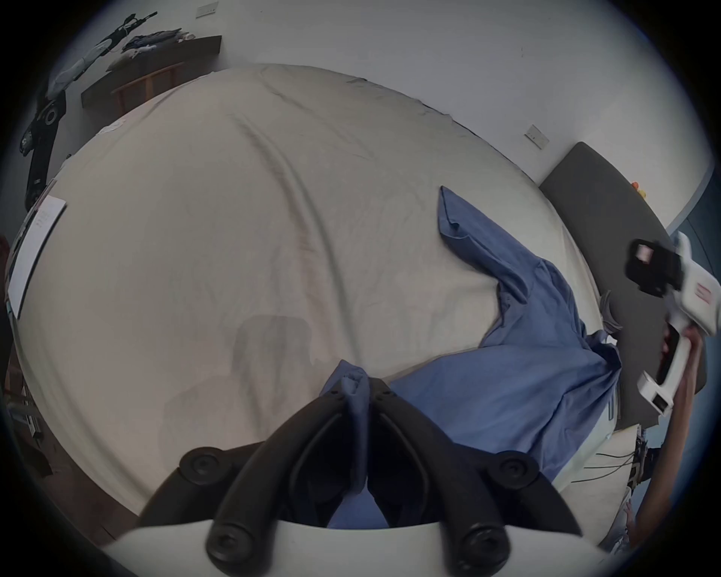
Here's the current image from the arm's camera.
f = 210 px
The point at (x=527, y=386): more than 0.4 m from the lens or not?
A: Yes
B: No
B
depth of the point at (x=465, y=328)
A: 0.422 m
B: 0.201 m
B
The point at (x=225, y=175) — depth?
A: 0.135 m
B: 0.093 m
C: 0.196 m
C
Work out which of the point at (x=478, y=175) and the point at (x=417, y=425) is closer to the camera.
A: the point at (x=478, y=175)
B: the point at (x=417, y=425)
B
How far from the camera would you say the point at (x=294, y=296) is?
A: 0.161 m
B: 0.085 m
A
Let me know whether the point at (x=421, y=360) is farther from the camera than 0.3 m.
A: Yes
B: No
B
